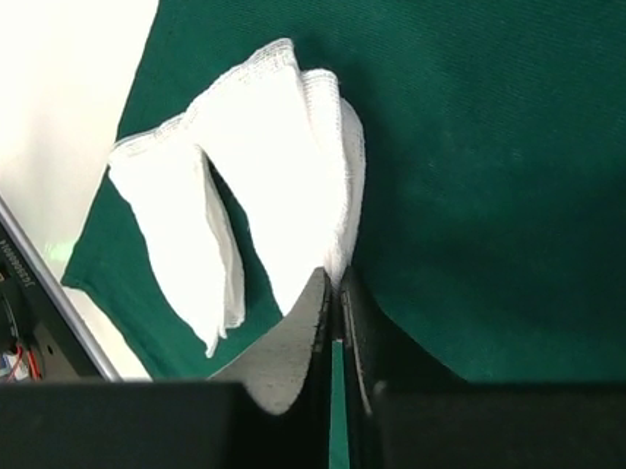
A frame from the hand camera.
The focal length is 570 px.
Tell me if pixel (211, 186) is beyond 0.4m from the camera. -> No
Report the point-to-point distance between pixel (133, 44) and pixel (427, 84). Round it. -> 0.12m
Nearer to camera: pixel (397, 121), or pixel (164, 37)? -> Pixel (397, 121)
